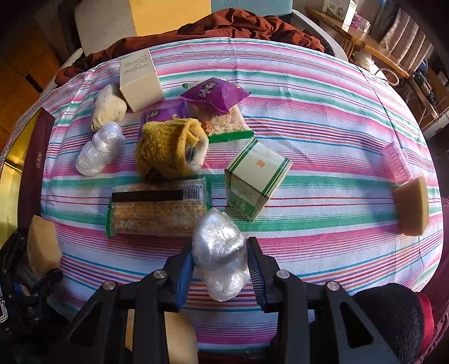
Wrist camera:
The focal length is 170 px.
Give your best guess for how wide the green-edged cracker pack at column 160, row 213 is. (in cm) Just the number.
4.6
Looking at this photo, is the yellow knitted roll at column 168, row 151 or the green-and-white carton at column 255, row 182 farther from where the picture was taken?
yellow knitted roll
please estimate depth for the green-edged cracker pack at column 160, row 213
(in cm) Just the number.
14.3
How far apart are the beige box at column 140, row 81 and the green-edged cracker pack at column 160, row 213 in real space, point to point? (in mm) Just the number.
163
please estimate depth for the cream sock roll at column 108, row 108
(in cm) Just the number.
16.2
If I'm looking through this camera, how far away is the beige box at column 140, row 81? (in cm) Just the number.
16.1
